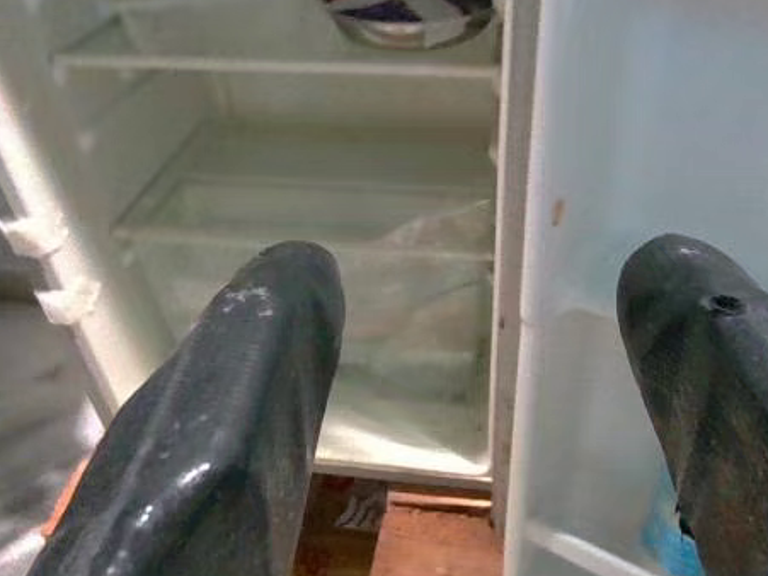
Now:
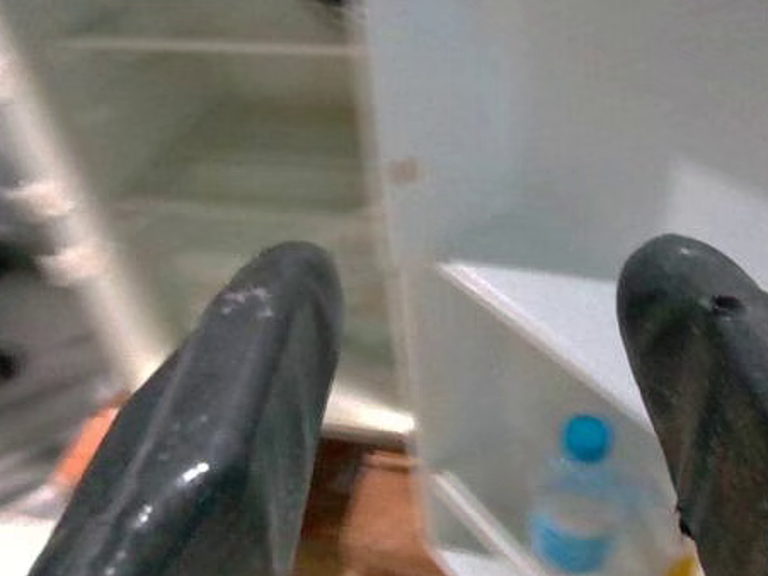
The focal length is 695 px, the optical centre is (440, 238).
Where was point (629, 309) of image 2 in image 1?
on the gripper
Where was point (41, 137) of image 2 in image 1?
[27, 165]
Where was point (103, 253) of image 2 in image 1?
[92, 289]
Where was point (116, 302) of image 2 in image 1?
[107, 342]
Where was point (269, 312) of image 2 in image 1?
on the gripper
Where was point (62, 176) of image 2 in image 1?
[49, 207]
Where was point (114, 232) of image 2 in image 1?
[105, 266]
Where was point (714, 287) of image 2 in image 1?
on the gripper
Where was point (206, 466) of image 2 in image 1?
on the gripper
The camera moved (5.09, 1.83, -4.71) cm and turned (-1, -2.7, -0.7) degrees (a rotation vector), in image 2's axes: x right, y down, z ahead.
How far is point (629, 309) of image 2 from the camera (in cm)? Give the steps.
Same point in image 1: it moves with the camera, so can't triangulate
Depth ≈ 10.0 cm
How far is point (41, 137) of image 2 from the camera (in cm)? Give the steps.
Same point in image 1: (27, 165)
Lens distortion: small
Corrected for the turn = (27, 165) rotated by (1, 2.7, 0.7) degrees = (70, 150)
Parallax in x = 70 - 41 = 29 px
Pixels from centre = 70 - 440 = -370 px
Depth = (focal length * move right - pixels from centre * move ahead) / parallax = (695 * 5.09 - (-370) * (-4.71)) / 29 = (3537.55 - 1742.7) / 29 = 1794.85 / 29 = 61.9 cm
